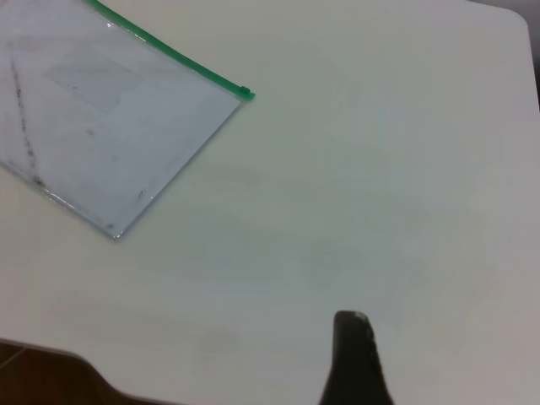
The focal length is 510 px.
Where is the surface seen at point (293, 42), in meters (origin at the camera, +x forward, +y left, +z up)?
(0.640, -0.034, 0.204)

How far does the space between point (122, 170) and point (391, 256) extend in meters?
0.29

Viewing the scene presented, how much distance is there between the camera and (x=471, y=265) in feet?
1.69

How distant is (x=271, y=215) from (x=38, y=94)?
288mm

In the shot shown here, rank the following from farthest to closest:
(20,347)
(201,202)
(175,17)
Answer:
(175,17)
(201,202)
(20,347)

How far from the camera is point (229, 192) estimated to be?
20.86 inches

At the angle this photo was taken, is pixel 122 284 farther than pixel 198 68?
No

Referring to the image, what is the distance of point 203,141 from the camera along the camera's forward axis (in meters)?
0.56

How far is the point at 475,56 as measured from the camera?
65.8 cm

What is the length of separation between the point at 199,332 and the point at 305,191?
182 millimetres

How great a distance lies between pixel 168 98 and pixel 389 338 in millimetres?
347

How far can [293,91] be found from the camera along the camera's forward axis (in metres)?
0.60

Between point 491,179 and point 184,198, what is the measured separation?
0.34 m

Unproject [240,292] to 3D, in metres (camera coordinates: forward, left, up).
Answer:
(0.480, 0.023, -0.080)

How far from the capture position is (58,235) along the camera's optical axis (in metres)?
0.49

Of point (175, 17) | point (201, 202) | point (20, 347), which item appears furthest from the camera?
point (175, 17)

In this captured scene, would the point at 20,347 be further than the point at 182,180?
No

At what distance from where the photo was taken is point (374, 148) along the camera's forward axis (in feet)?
1.88

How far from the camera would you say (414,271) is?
0.51 m

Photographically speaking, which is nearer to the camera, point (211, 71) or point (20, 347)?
point (20, 347)

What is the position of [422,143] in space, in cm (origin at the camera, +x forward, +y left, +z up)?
(58.4, -17.7, 7.1)

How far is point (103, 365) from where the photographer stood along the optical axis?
43.8 centimetres

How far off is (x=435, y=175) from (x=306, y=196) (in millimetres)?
148
